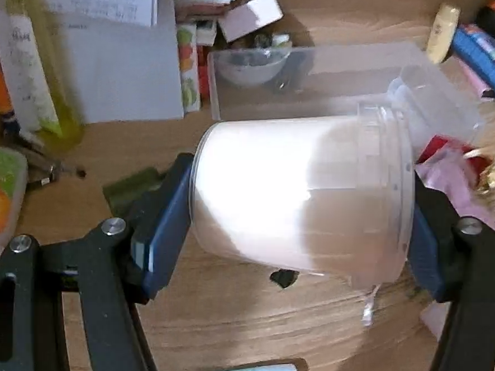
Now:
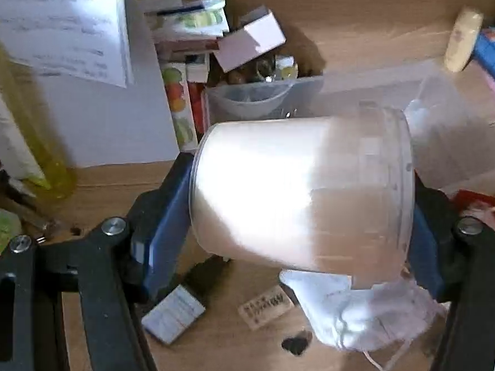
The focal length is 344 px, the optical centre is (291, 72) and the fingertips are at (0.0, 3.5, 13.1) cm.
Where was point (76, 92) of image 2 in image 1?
[100, 45]
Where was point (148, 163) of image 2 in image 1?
[154, 120]
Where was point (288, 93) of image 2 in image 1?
[283, 63]
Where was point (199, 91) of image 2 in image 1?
[206, 53]
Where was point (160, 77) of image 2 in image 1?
[174, 36]
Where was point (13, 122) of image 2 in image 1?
[39, 62]
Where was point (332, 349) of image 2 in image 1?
[319, 285]
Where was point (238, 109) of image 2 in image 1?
[238, 75]
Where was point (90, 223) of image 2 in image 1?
[95, 170]
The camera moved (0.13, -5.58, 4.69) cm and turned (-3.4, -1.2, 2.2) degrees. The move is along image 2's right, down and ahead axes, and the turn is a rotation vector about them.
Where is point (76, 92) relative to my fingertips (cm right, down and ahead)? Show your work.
Same point in image 1: (100, 45)
Lens distortion: too large to triangulate
Estimated depth ~ 25.8 cm
Right of the camera ~ -18.8 cm
Down from the camera ~ 1.8 cm
From the fingertips = (right, down, depth) - fingertips = (-18.8, 1.8, 25.8) - (0.0, 3.5, 13.1) = (-18.8, -1.7, 12.7) cm
Between the fingers? no
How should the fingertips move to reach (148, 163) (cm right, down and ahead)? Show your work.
Same point in image 1: (154, 120)
Lens distortion: too large to triangulate
Estimated depth ~ 32.6 cm
Right of the camera ~ -14.8 cm
Down from the camera ~ 9.5 cm
From the fingertips = (right, down, depth) - fingertips = (-14.8, 9.5, 32.6) - (0.0, 3.5, 13.1) = (-14.8, 6.0, 19.5) cm
Between the fingers? no
